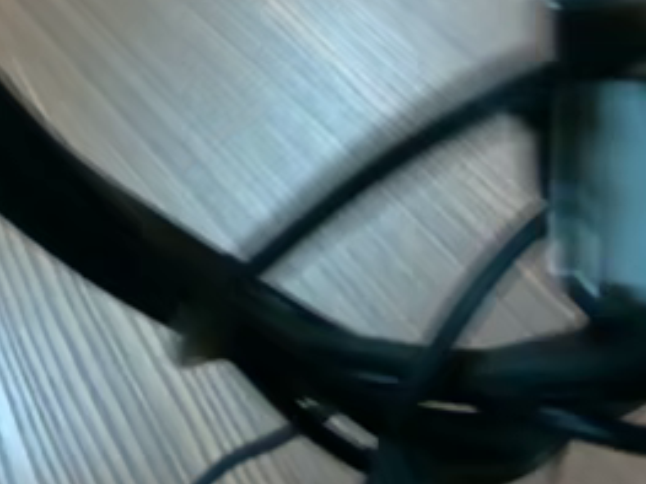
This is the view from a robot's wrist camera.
[request] what is distance of the surface at (458, 8) to the camera
No need to be exact.
[reply] Close to 38 cm.
[request] The surface at (109, 15) and the surface at (197, 224): which of them is farther from the lens?
[reply] The surface at (109, 15) is further.
[request] distance camera the surface at (487, 25)
No need to be exact.
[reply] About 37 cm from the camera.
[request] How far away from the viewer does the surface at (259, 111) sit? No need to be exact.
[reply] 38 cm.
[request] Say the depth of the surface at (217, 178). No need to be exact.
[reply] It's 37 cm away.
[request] Can you tell how far the surface at (165, 65) is from the camera? No need to be exact.
[reply] It's roughly 40 cm from the lens.
